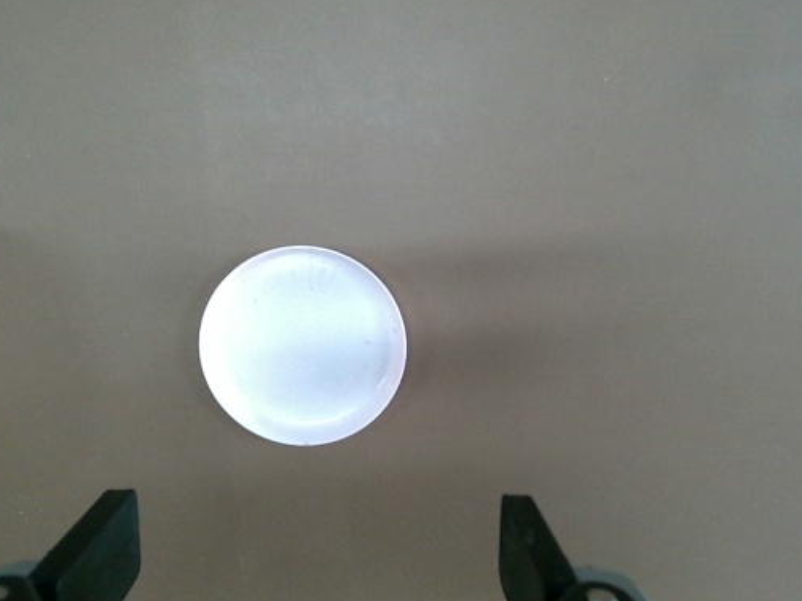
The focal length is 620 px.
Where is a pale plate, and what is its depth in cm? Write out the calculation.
Position in the image: (303, 345)
Opposite edges: (200, 345), (405, 345)
Apparent size = 405 − 200 = 205 px
Real size ≈ 18.7 cm
Distance = focal length × real size / apparent size = 620 × 18.7 / 205 = 56.6 cm
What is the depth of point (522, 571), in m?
0.129
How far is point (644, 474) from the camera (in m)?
0.594
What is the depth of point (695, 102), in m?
0.532
